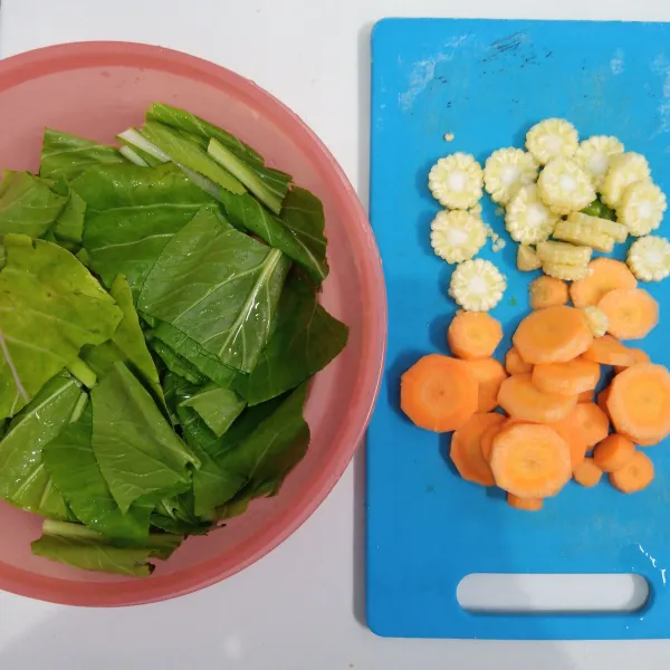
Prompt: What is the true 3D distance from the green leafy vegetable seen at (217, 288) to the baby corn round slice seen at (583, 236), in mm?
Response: Roughly 165 millimeters.

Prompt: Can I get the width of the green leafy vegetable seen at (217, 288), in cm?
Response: About 5.8 centimeters, judging by the image.

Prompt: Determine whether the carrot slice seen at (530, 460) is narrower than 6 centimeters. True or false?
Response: true

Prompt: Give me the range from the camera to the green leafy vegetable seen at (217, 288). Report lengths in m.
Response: Roughly 0.409 meters from the viewpoint.

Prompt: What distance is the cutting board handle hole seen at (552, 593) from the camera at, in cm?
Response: 47.1 centimeters.

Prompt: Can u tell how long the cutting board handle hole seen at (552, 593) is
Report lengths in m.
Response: around 0.089 meters

